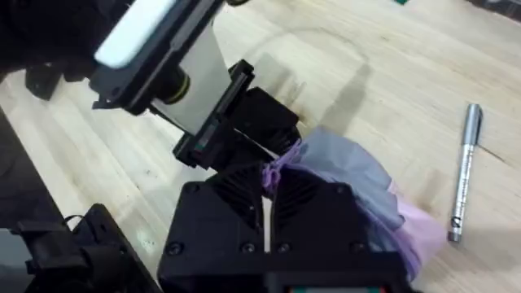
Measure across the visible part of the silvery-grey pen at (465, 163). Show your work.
True size ≈ 14.2 cm
Opposite edges: (454, 241), (475, 104)
Size in the image = √((475 - 454)² + (241 - 104)²) = 139 px
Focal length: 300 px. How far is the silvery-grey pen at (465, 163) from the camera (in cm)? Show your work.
Depth = focal length × true size / size in the image = 300 × 14.2 / 139 = 30.6 cm
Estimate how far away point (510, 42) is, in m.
0.32
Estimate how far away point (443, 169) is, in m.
0.31
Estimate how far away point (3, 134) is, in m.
1.92
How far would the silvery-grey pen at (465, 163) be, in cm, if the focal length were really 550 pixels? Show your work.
Depth = focal length × true size / size in the image = 550 × 14.2 / 139 = 56.2 cm
